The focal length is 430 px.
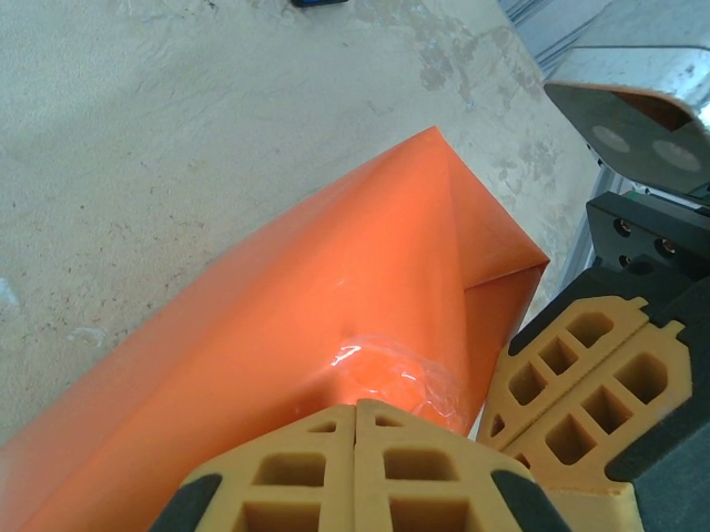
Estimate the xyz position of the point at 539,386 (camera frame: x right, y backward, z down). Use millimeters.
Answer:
(55, -126, 36)

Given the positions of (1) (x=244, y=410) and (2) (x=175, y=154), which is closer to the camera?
(1) (x=244, y=410)

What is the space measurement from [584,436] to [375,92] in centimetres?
31.0

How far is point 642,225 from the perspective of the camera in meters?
0.128

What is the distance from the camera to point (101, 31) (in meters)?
0.238

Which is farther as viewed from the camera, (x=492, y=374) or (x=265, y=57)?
(x=265, y=57)

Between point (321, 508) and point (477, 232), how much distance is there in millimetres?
103

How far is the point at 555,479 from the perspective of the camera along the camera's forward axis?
10.4cm

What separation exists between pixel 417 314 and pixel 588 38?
0.074 metres

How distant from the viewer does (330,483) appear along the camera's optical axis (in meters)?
0.061

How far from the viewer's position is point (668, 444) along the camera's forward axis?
91 millimetres

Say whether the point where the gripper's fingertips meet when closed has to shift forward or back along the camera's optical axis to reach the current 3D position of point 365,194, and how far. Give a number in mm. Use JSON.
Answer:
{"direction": "forward", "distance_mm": 22}

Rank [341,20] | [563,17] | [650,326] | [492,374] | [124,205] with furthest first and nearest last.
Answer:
[563,17]
[341,20]
[124,205]
[492,374]
[650,326]

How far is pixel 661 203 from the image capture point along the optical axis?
0.437 ft

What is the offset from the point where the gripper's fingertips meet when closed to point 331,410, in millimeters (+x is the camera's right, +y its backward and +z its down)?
(-5, 8, -5)

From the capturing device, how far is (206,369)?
81 mm

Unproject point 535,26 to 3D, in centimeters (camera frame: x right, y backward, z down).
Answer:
(25.4, -58.8, -32.6)

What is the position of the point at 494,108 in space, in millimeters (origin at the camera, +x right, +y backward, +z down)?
(152, -455, -164)

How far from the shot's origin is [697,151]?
8.6 cm

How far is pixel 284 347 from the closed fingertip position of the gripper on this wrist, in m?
0.023

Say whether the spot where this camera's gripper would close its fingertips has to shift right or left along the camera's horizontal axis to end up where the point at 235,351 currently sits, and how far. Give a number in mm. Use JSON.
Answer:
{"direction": "left", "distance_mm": 23}

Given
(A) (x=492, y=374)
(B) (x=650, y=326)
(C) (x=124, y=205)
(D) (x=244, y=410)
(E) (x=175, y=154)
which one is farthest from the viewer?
(E) (x=175, y=154)

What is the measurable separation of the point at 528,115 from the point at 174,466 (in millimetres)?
524

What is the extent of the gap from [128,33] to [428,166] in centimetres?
21.6

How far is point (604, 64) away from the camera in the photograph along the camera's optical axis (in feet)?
0.283

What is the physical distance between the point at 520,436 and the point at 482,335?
0.100 feet

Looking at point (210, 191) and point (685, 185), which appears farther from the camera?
point (210, 191)
